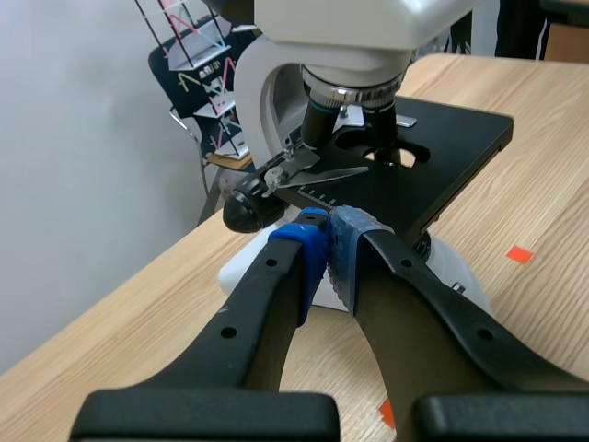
Give me the depth of the stage clip at (323, 172). Use centimeters. Just the number.
26.4
Give me the depth of the point at (575, 255). Use centimeters. Just the number.
36.5
Give me the depth of the point at (15, 75). Use centimeters. Just the number.
101.2
Give me the depth of the point at (490, 241). Use centimeters. Just the number.
40.5
Give me the depth of the point at (550, 262). Use centimeters. Just the number.
36.7
Give me the depth of the point at (471, 198). Use centimeters. Just the number.
45.9
